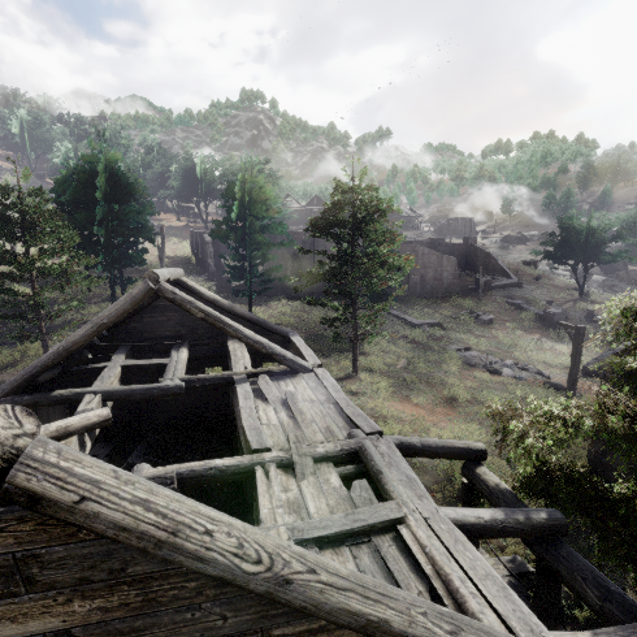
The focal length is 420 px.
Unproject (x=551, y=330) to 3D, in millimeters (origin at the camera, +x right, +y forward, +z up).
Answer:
(20766, 38307, -1100)

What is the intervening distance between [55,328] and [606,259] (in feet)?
171

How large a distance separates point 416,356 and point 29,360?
887 inches

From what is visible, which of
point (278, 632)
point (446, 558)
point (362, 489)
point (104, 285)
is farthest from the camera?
point (104, 285)

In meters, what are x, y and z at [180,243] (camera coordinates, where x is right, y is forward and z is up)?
(-20.48, 60.37, 11.03)

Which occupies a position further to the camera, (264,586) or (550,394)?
(550,394)

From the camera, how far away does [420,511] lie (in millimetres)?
6675

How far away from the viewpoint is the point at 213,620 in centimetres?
317

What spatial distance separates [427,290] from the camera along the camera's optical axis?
46634 mm

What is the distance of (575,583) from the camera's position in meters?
6.64

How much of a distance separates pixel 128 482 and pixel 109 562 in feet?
1.81

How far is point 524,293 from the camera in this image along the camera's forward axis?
4908cm

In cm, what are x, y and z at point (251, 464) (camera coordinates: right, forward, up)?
(-130, 794, -282)

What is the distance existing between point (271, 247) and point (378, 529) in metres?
23.6

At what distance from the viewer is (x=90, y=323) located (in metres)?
11.0

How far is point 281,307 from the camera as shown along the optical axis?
3564 cm

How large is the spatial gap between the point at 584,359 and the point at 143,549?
119 feet

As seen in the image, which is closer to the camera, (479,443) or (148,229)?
(479,443)

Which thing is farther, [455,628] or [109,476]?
[455,628]

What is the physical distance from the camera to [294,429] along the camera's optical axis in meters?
9.42

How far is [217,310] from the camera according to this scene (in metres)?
16.5

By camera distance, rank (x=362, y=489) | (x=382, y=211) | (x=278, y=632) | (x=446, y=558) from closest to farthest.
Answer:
(x=278, y=632)
(x=446, y=558)
(x=362, y=489)
(x=382, y=211)

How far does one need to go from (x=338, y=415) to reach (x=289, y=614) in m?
6.82
